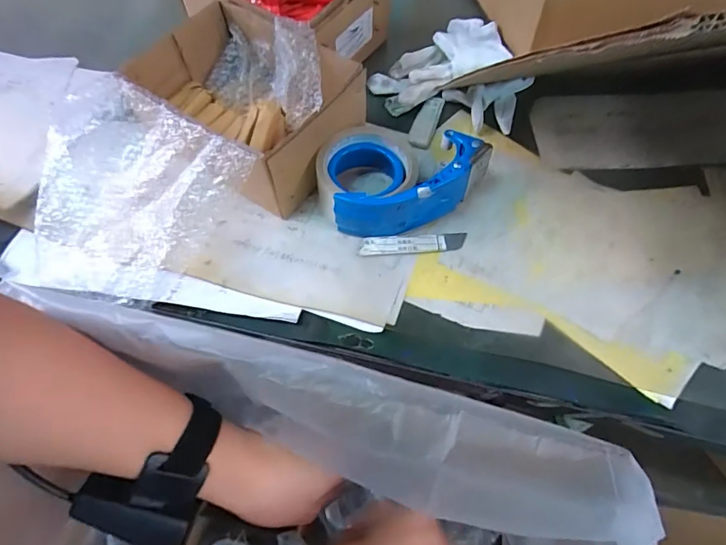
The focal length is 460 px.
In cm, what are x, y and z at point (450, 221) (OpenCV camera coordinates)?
(8.7, -5.0, 45.4)

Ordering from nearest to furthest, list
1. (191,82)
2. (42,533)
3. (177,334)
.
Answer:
(177,334)
(42,533)
(191,82)

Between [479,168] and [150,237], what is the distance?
12.01 inches

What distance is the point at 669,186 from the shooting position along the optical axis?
0.47m

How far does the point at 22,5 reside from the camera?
68.5cm

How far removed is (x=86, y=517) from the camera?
0.902 feet

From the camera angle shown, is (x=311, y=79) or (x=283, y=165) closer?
(x=283, y=165)

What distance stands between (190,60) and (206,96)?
0.05 m

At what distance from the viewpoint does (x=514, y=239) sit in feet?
1.45

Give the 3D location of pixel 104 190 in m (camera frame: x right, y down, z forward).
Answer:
(-0.240, -0.076, 0.424)

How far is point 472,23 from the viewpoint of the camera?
1.841 ft

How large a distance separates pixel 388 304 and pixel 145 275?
0.710 ft

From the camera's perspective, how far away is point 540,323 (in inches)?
15.83

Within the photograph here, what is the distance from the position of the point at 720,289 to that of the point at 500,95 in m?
0.29

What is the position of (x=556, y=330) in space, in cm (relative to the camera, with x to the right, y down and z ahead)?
(16.8, 5.1, 39.9)

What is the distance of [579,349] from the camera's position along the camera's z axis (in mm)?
389

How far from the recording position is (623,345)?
1.285ft

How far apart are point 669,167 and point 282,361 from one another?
457 millimetres

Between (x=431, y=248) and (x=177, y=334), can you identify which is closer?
(x=177, y=334)

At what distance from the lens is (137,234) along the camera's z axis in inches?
16.14

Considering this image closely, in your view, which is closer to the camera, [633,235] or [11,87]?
[633,235]

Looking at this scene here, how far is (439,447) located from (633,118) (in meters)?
0.46

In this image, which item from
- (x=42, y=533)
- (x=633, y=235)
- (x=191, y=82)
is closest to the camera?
(x=42, y=533)
